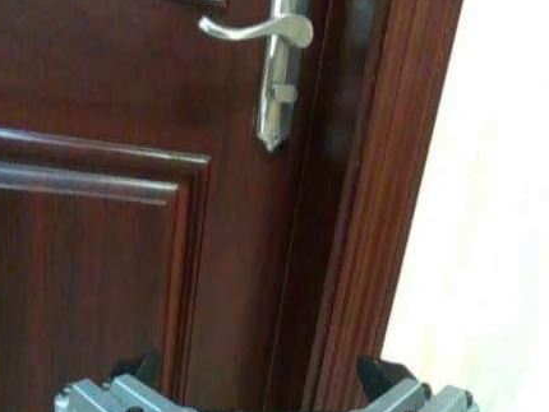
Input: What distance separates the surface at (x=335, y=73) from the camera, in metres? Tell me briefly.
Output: From the lens, the surface at (x=335, y=73) is about 0.477 metres away.
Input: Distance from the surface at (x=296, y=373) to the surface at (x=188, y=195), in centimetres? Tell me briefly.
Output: The Euclidean distance from the surface at (x=188, y=195) to the surface at (x=296, y=373) measures 21.3 centimetres.
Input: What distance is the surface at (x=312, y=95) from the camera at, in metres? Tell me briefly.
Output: The depth of the surface at (x=312, y=95) is 0.505 metres.
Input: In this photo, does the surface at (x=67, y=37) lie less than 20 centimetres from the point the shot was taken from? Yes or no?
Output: no
